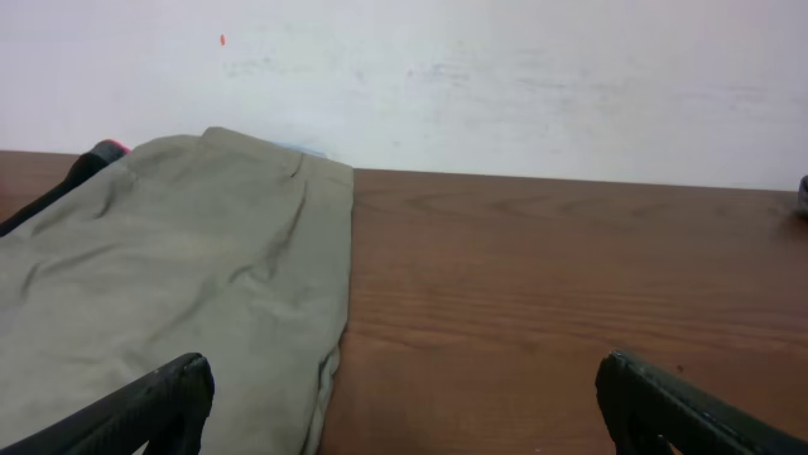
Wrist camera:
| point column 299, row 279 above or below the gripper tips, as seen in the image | above |
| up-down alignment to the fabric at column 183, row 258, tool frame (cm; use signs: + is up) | -9.2 |
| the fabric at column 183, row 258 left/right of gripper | left |
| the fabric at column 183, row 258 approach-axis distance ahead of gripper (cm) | 21.0 |
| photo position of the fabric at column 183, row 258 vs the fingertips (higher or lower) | higher |
